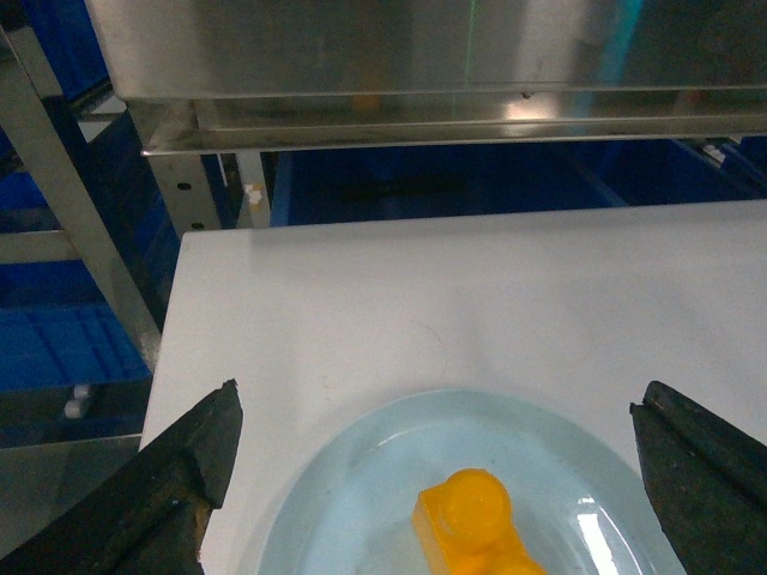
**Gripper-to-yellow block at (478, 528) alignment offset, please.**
right by 2.0 cm, down by 8.0 cm

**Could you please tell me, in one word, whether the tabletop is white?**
Yes

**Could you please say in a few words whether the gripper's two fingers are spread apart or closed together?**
Spread apart

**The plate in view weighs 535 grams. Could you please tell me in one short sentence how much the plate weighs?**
The plate weighs 535 grams.

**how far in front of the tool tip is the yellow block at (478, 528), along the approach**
2.7 cm

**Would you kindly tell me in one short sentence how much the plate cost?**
I'm afraid I can't tell the plate's price from the photo.

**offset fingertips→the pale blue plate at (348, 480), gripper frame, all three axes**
left by 2.9 cm, down by 11.7 cm, forward by 7.7 cm

